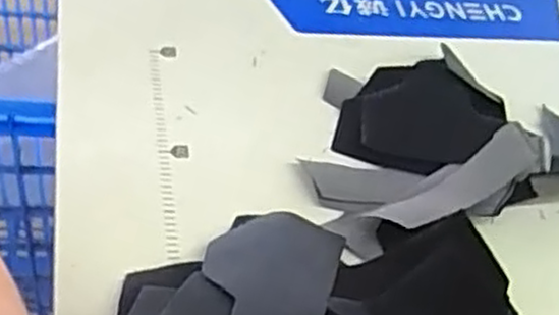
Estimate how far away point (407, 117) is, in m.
0.521
